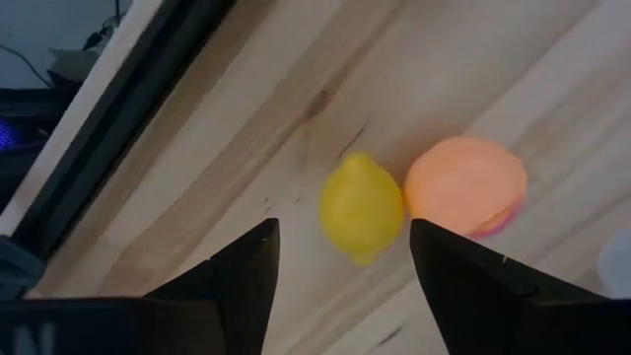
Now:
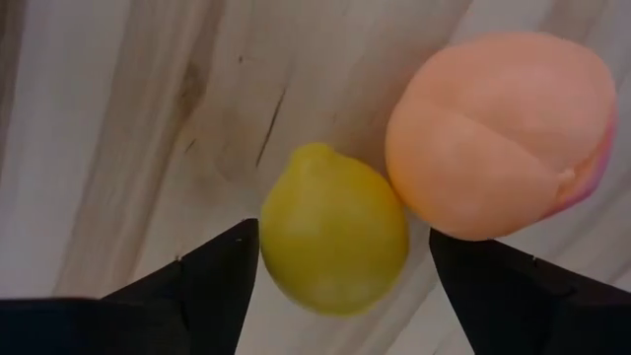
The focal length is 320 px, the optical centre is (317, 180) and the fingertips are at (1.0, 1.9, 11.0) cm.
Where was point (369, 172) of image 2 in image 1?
[391, 181]
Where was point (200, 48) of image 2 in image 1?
[333, 83]
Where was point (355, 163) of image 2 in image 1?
[384, 173]
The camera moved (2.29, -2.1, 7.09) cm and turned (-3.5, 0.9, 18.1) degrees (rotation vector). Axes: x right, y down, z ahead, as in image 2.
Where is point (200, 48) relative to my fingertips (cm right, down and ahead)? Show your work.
Same point in image 1: (333, 83)
Lens distortion: small
Without the rotation = (333, 83) rotated by (3.5, -0.9, -18.1) degrees = (294, 62)
Parallax in x = 294 - 200 = 94 px
Pixels from centre = 294 - 317 = -23 px
Depth = (focal length * move right - pixels from centre * move ahead) / parallax = (320 * 2.29 - (-23) * 7.09) / 94 = (732.8 - (-163.07)) / 94 = 895.87 / 94 = 9.5 cm
Right of the camera = (x - centre x) * depth / focal length = (200 - 317) * 9.5 / 320 = -3.5 cm
Down from the camera = (y - centre y) * depth / focal length = (48 - 180) * 9.5 / 320 = -3.9 cm
From the fingertips = (right, down, depth) - fingertips = (-3.5, -3.9, 9.5) - (1.0, 1.9, 11.0) = (-4.5, -5.8, -1.5) cm
Is that point where the fingertips would close? no
